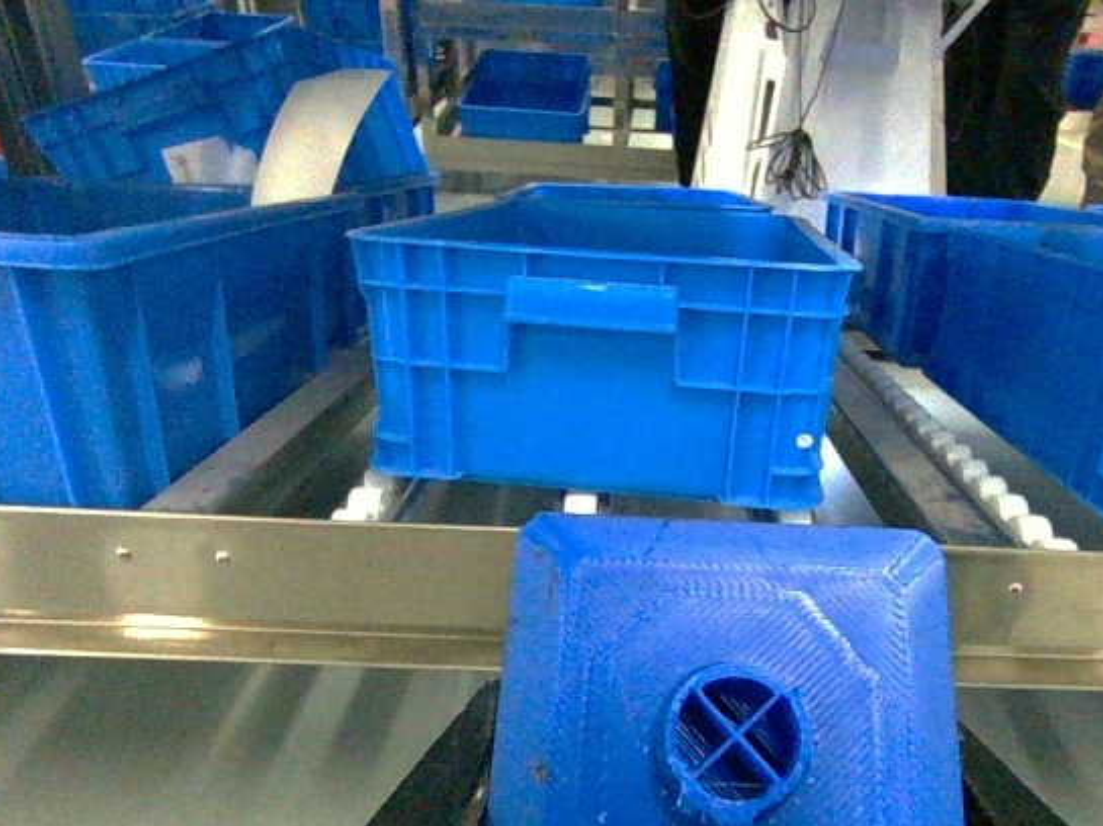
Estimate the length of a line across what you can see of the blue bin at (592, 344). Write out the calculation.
Real size ~ 29.2 cm
Edges: (371, 325), (833, 365)
Size in the image = sqrt((833 - 371)**2 + (365 - 325)**2) = 464 px
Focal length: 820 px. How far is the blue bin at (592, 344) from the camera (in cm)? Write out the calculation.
Distance from the camera = focal length * real size / size in the image = 820 * 29.2 / 464 = 51.6 cm
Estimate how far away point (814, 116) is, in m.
1.566
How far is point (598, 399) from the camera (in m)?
0.527
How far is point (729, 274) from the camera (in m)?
0.480
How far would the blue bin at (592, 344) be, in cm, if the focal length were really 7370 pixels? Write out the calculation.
Distance from the camera = focal length * real size / size in the image = 7370 * 29.2 / 464 = 463.8 cm
